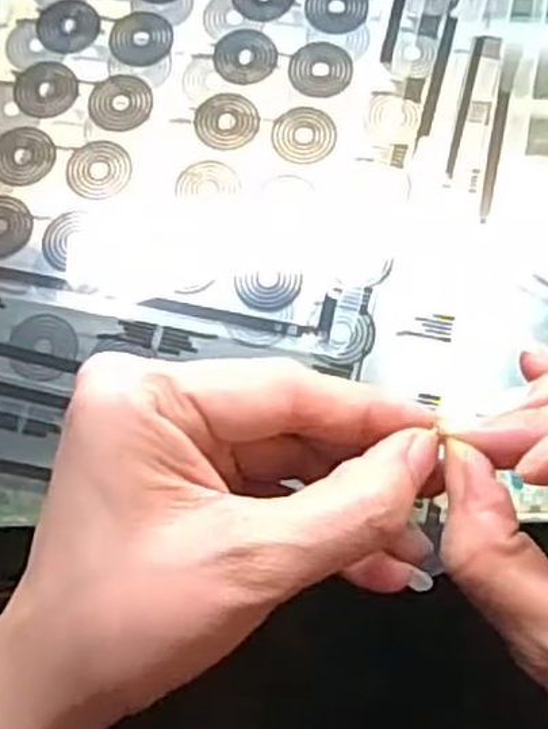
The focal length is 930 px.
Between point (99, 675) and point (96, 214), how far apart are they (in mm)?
196

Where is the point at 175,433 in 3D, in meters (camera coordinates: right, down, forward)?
(-0.022, 0.016, 0.211)

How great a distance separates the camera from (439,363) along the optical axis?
0.32 meters

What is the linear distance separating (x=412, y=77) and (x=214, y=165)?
0.277 feet

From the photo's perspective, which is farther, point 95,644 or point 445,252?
point 445,252

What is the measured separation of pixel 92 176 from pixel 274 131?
70 millimetres

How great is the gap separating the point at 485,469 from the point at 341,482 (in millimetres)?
35

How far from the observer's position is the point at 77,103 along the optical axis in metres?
0.37

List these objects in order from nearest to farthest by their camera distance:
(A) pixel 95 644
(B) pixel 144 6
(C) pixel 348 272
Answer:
1. (A) pixel 95 644
2. (C) pixel 348 272
3. (B) pixel 144 6

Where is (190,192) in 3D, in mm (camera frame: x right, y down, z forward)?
(-31, -63, 351)

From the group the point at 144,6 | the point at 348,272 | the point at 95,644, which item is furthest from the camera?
the point at 144,6

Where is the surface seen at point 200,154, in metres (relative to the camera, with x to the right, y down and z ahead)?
(-0.027, -0.078, 0.355)

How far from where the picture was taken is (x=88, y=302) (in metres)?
0.34

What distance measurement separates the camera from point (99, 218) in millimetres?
350

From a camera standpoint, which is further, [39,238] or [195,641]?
[39,238]

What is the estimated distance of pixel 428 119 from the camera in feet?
1.16

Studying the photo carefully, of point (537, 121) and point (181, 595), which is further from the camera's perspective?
point (537, 121)

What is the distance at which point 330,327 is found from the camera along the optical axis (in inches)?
12.96

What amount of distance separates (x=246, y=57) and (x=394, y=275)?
0.357 ft

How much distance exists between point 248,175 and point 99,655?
204mm

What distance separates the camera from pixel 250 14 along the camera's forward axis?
0.38 metres

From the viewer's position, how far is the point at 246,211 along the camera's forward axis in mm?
347

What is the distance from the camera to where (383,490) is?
0.675 ft
